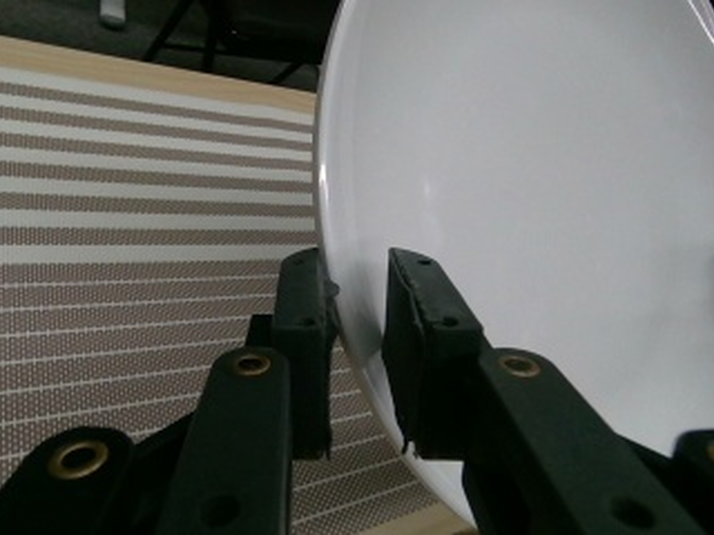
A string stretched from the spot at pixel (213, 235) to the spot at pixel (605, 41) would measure twenty-one centimetres.
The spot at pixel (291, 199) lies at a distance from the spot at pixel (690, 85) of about twenty-two centimetres.
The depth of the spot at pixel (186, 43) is one hundred twenty-nine centimetres.
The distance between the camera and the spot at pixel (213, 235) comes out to twenty-eight centimetres.
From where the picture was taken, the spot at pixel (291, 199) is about thirty-three centimetres away.
